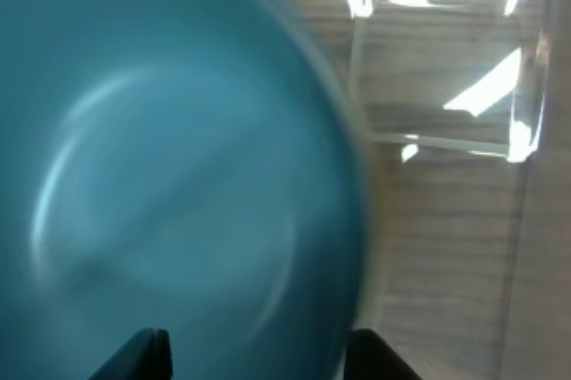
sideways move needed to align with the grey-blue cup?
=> 5.7 cm to the left
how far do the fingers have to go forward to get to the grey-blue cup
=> 12.5 cm
